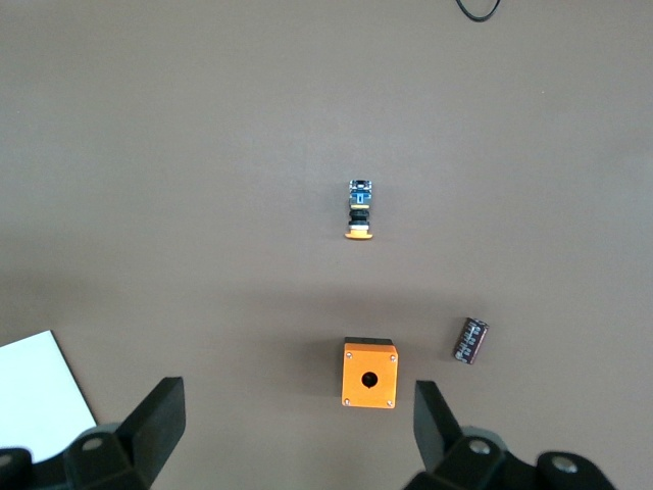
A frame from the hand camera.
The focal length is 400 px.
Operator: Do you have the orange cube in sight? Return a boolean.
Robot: true
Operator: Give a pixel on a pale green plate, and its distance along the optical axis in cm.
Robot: I don't see a pale green plate.
